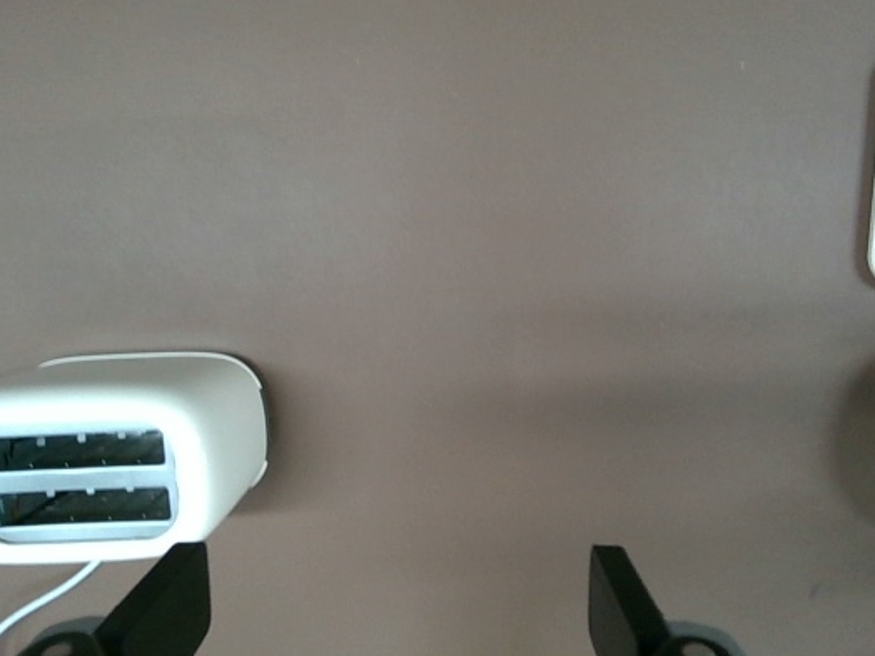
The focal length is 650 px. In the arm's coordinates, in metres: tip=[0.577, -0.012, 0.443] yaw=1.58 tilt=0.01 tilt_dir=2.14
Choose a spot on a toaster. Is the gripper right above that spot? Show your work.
Toaster: at (84, 474)
Going straight down, the gripper lands at: (426, 366)
Gap right in the image ~ -0.251 m
Gap up in the image ~ -0.059 m
Image right, in the arm's axes = (cos(yaw), sin(yaw)) = (cos(1.58), sin(1.58)) = (-0.009, 1.000)
Image up, in the arm's axes = (-sin(yaw), cos(yaw)) = (-1.000, -0.009)
Move = gap right * image right + gap up * image up = -0.251 * (-0.009, 1.000) + (-0.059) * (-1.000, -0.009) = (0.061, -0.250) m
New position = tip + move = (0.577, -0.012) + (0.061, -0.250) = (0.638, -0.262) m
Distance to move = sqrt(0.061**2 + (-0.250)**2) = 0.257 m
Lined up (within 0.02 m)? 0.257 >= 0.02, so no
